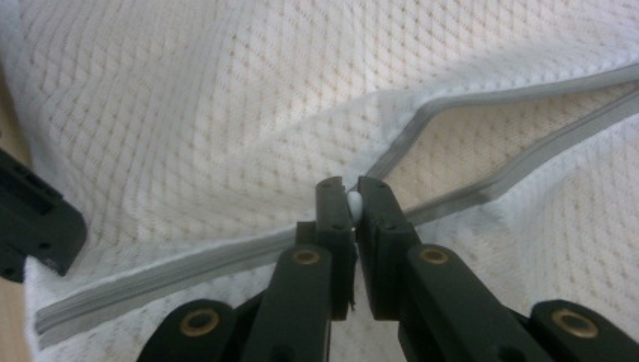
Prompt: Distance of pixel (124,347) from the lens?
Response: about 9.6 cm

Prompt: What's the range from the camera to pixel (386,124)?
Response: about 12.7 cm

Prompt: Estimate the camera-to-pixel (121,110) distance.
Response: about 14.3 cm

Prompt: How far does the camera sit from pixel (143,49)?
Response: about 15.1 cm

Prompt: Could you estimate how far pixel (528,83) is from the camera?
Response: about 13.6 cm

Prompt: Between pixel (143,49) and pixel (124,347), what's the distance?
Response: about 12.6 cm

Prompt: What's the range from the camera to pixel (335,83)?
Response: about 14.4 cm

